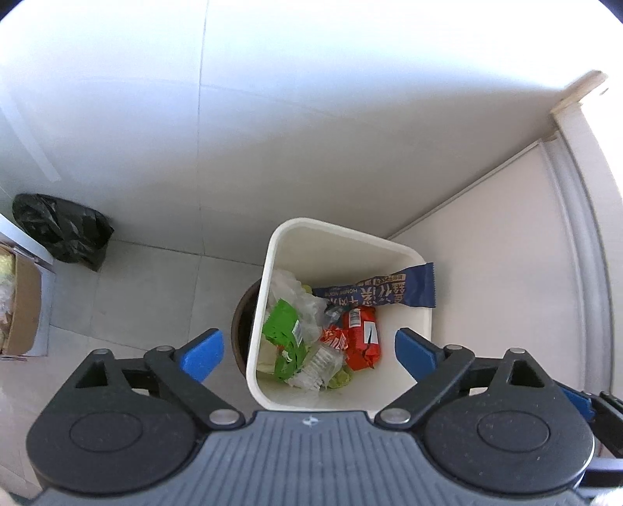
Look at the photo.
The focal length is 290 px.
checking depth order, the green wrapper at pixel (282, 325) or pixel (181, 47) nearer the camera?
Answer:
Pixel (181, 47), by the look of it.
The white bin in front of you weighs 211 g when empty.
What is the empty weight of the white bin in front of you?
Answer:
211 g
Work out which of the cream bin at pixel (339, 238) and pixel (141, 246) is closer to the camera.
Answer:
The cream bin at pixel (339, 238), I think.
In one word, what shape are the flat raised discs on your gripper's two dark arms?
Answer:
Round
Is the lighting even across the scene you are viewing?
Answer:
No, the wall is bright in places and shadowed in others.
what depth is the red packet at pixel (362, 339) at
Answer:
I'd estimate 0.374 m.
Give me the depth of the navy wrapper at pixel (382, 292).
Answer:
Close to 0.354 m.
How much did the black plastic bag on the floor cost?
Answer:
I can't tell its price from the photo.
